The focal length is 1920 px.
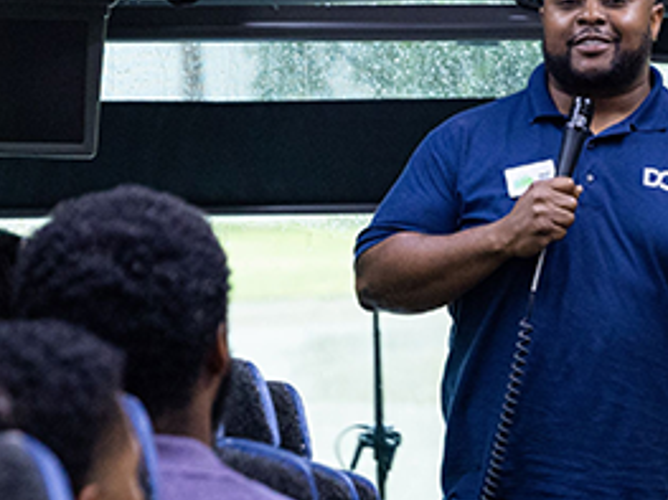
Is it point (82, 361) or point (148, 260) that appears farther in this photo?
point (148, 260)

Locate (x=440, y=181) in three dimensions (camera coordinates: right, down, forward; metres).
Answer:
(0.25, -0.16, 4.41)

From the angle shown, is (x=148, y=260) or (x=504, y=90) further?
(x=504, y=90)

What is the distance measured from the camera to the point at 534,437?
4.14m

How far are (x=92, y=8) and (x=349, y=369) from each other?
9.63 feet

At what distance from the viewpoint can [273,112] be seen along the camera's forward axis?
6600mm

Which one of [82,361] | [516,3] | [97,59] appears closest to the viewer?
[82,361]

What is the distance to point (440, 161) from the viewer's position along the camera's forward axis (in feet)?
14.5

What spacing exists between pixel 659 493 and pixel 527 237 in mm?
617

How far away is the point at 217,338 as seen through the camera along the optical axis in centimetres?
283

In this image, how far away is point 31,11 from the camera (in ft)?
17.4

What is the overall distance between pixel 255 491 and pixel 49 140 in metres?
2.82

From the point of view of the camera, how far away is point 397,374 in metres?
7.36

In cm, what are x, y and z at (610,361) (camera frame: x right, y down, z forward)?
(60, 24, 414)

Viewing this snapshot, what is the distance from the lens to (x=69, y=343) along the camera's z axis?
2.31 meters

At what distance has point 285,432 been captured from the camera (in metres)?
4.80

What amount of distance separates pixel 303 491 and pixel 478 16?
137 inches

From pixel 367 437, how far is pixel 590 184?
271cm

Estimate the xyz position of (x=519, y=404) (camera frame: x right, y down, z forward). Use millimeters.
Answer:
(405, 339, 4171)

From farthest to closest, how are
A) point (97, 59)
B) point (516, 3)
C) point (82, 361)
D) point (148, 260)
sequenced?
point (516, 3), point (97, 59), point (148, 260), point (82, 361)

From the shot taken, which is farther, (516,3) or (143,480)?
(516,3)

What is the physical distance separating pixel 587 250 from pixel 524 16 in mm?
2288

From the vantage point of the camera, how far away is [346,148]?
6570mm
